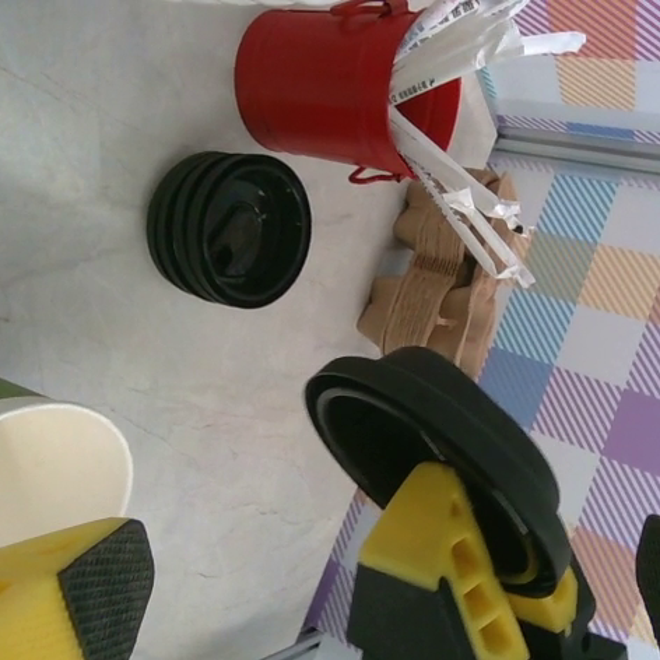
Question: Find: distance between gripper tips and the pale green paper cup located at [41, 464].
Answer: 21.1 centimetres.

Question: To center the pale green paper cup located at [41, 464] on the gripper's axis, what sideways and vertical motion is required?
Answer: 15.2 centimetres left, then 8.2 centimetres down.

